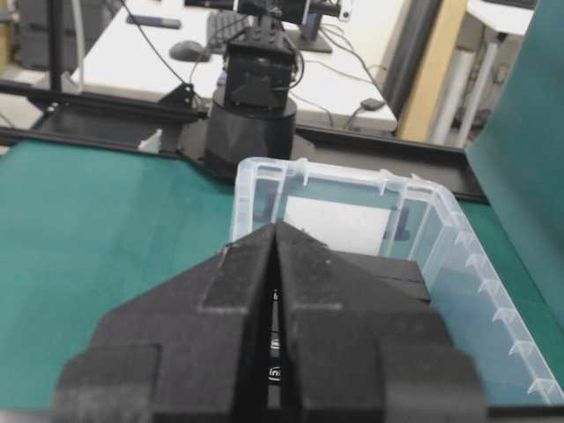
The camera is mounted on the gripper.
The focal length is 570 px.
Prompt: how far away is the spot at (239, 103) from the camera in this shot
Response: 65.5 centimeters

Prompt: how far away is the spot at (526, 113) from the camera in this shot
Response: 68.7 centimeters

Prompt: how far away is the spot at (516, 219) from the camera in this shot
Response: 69.8 centimeters

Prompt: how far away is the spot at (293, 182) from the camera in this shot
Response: 49.3 centimeters

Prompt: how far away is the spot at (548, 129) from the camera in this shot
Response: 63.5 centimeters

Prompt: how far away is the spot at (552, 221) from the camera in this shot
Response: 61.6 centimeters

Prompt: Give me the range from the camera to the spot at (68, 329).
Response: 46.2 centimeters

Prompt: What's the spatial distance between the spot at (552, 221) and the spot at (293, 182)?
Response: 31.0 centimeters

